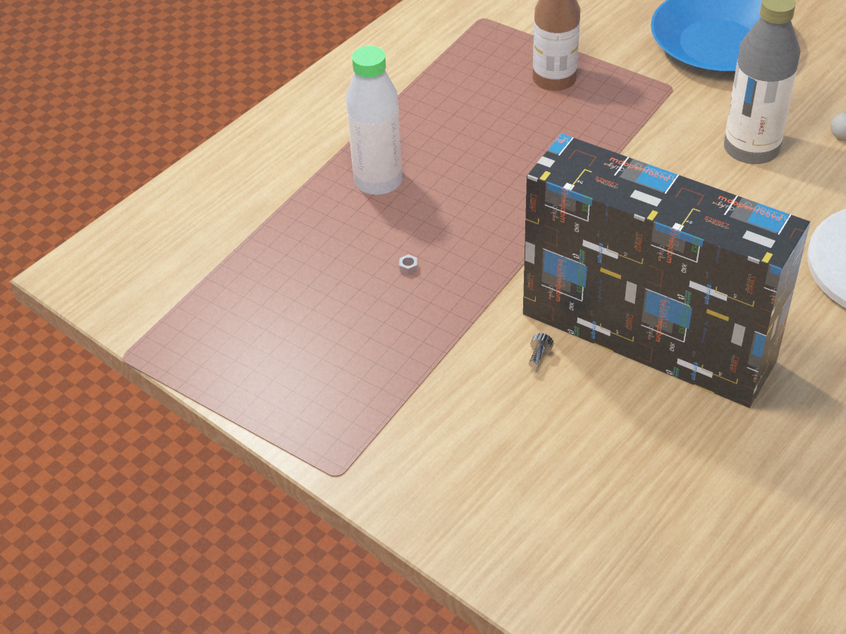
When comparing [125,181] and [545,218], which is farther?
[125,181]

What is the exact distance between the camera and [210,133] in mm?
2869

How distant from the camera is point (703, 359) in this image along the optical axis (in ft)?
3.70

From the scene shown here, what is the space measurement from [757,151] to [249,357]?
53.1cm

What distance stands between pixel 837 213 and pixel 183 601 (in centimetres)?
125.5

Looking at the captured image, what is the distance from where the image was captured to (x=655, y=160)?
4.424 feet

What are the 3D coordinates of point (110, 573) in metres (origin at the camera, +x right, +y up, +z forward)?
(-0.491, -0.403, 2.155)

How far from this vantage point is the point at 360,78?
124.0cm

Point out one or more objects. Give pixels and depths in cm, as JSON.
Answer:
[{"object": "bolt", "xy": [540, 347], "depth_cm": 117.3}, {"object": "nut", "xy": [408, 260], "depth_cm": 126.0}]

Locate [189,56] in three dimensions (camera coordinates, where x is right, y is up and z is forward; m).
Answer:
(-0.520, 0.581, 3.053)

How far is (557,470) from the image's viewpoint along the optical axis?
43.39 inches

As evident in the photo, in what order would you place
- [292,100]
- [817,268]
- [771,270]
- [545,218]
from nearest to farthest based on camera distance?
[771,270] → [545,218] → [817,268] → [292,100]

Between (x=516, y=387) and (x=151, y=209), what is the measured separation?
1.354 ft

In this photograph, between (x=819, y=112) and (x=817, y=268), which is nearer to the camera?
(x=817, y=268)

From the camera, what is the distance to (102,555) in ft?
7.14

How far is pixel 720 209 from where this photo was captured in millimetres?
1059

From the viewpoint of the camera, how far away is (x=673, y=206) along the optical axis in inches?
41.86
